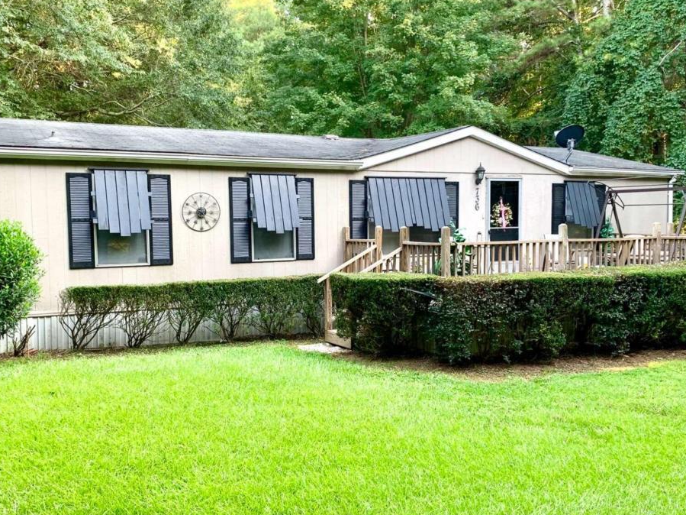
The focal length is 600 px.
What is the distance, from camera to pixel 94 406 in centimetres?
479

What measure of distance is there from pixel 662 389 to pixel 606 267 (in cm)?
256

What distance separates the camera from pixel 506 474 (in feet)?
11.7

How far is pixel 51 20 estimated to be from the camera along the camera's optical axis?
590 inches

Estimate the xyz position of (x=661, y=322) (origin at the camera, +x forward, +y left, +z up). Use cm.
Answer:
(760, -406, -84)

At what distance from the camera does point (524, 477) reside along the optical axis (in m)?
3.52

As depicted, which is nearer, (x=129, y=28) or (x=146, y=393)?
(x=146, y=393)

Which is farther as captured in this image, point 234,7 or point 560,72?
point 234,7

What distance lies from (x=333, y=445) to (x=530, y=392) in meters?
2.47

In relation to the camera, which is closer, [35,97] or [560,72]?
[35,97]

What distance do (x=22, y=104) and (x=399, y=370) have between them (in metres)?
14.0

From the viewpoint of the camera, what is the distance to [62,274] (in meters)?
8.14

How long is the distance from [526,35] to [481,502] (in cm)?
2227

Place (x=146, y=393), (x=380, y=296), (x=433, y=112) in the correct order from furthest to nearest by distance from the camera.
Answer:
(x=433, y=112)
(x=380, y=296)
(x=146, y=393)

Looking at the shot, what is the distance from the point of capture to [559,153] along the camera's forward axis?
1371 centimetres

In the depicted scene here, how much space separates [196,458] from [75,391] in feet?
6.81

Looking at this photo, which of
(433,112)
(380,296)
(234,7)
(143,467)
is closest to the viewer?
(143,467)

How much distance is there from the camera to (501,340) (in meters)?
7.00

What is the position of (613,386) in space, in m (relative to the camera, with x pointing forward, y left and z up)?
(5.84, -2.66, -1.27)

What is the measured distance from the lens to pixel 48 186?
8.08 m

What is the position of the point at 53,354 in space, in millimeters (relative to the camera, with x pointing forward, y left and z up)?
(7803, 3824, -1280)

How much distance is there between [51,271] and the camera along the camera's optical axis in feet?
26.5

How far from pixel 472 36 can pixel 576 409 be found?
57.5 ft
